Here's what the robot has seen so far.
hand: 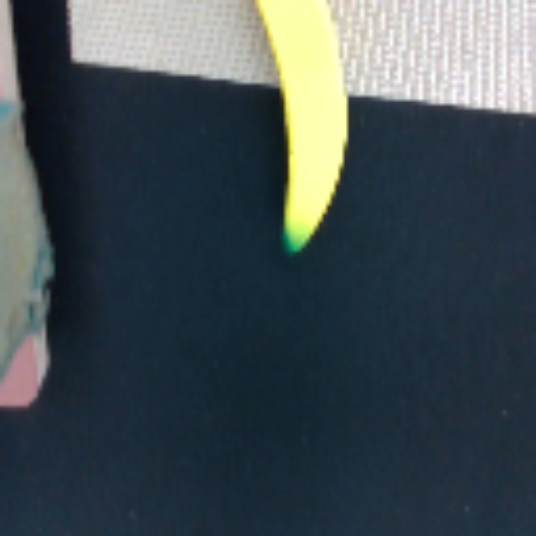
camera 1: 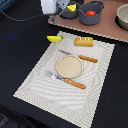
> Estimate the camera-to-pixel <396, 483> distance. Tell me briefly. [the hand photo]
23.8 cm or so.
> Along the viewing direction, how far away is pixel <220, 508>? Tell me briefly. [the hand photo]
I'd say 24.2 cm.
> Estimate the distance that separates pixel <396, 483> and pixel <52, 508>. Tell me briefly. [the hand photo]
My estimate is 16.1 cm.
